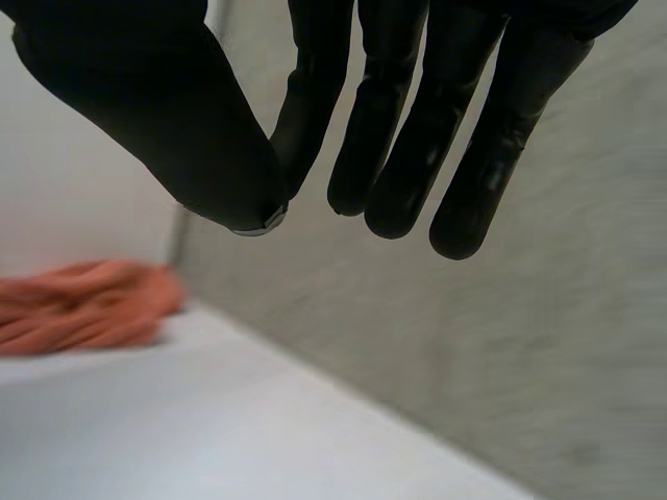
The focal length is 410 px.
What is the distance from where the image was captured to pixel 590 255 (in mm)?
445

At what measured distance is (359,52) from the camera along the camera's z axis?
63.0 centimetres

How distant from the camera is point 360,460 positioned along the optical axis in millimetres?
446

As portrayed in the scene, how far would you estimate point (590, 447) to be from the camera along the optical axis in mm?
440

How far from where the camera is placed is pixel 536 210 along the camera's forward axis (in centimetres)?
47.9

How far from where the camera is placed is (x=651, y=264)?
41.4cm

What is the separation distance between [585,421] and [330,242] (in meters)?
0.399

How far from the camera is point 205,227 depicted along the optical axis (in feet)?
2.757

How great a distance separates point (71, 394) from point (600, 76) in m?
0.666

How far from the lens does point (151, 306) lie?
641 mm

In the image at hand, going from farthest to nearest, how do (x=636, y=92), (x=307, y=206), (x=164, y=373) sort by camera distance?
(x=307, y=206) → (x=164, y=373) → (x=636, y=92)

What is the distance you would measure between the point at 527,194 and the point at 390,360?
0.288 metres

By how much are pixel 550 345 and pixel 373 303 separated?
9.27 inches

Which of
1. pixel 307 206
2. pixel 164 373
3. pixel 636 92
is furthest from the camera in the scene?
pixel 307 206

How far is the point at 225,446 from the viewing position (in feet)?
1.353

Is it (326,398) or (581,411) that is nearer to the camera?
(581,411)

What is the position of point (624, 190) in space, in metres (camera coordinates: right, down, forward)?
(0.311, -0.060, 0.429)

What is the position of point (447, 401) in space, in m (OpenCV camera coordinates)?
(0.154, 0.202, 0.534)

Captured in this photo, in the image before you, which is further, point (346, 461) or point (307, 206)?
point (307, 206)

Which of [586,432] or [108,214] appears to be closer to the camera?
[586,432]

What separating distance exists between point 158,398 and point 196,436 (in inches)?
3.12

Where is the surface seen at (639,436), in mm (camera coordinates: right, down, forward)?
(316, 195, 416)

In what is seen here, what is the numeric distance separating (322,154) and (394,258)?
0.693 ft
